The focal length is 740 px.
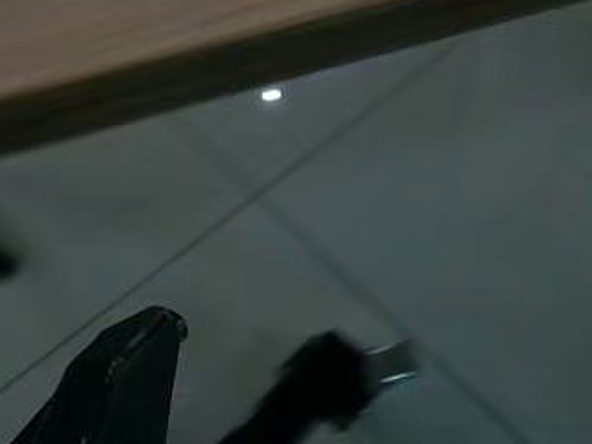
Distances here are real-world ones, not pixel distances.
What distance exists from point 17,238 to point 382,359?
17.62 inches

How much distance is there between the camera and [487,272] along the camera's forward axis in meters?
0.860

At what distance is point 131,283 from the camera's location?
0.846 meters

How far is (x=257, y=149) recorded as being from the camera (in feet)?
3.069

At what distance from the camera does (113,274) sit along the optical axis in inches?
33.55

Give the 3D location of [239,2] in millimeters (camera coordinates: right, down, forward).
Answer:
(-9, -35, 118)

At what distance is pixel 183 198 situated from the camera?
0.900 metres

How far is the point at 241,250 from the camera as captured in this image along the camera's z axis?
0.867m

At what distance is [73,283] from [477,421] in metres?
0.471

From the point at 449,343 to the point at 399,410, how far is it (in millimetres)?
96

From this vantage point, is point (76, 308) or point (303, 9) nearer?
point (303, 9)

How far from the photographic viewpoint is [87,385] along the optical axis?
87 mm

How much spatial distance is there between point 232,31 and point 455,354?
75.1 cm

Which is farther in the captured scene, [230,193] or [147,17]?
[230,193]

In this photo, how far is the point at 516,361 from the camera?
0.815 metres

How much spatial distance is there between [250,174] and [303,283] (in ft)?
0.520

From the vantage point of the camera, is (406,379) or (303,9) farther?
(406,379)

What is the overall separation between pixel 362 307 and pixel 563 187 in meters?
0.304

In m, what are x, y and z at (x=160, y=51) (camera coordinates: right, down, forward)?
(-0.020, -0.025, 0.110)

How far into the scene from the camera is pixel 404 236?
2.891ft

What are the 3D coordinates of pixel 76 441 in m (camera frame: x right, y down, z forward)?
(-0.023, 0.023, 0.078)
